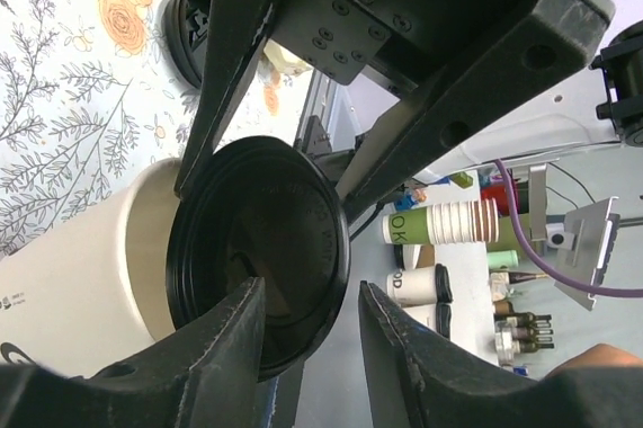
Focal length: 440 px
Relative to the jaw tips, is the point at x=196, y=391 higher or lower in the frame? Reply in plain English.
The point at x=196, y=391 is lower in the frame.
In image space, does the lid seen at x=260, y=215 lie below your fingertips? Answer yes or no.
No.
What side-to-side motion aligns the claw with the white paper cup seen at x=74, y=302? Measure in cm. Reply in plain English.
The arm's lateral step to align the jaws with the white paper cup seen at x=74, y=302 is 8.1 centimeters to the left.
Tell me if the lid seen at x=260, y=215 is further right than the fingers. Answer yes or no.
no
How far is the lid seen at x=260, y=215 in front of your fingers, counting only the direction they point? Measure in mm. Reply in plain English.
Looking down the gripper's axis, the fingertips are behind the lid seen at x=260, y=215 by 34 millimeters.
